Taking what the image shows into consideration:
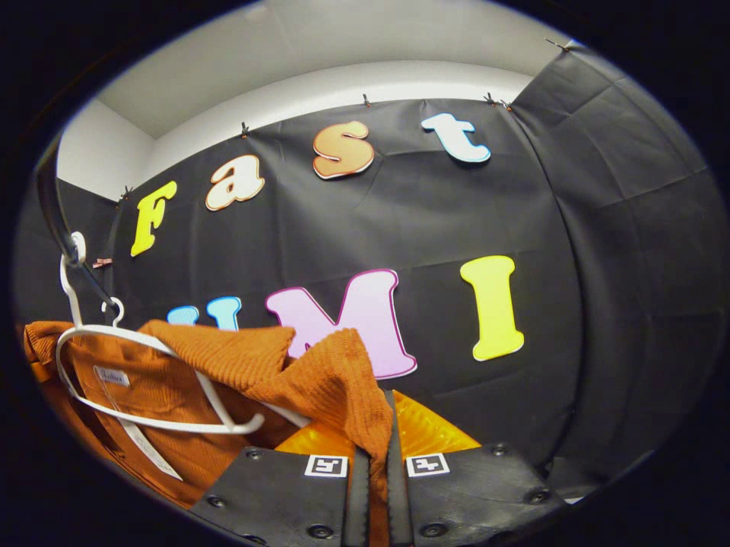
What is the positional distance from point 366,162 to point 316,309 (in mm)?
480

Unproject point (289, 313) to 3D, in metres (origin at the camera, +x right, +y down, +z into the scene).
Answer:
(-0.184, 0.109, 0.561)

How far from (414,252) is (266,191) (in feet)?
1.549

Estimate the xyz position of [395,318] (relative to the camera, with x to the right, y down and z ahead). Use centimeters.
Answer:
(6.6, 11.4, 52.5)

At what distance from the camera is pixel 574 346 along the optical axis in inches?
18.29

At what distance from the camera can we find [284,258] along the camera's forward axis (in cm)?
59.0

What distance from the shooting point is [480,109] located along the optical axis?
0.674 m

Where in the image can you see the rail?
(56, 220)

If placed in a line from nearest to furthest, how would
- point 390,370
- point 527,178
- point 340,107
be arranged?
point 390,370 < point 527,178 < point 340,107

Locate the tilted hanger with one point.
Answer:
(136,380)

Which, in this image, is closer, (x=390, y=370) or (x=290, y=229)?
(x=390, y=370)

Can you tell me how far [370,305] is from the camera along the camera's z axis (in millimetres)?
540

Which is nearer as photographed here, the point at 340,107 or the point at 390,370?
the point at 390,370

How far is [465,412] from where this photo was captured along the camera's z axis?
1.504 ft

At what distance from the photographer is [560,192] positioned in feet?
1.789

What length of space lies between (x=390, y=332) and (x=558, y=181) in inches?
29.71

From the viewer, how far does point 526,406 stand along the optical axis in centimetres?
44.0

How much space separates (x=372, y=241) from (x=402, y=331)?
0.250 metres

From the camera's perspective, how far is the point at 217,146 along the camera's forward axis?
714 mm
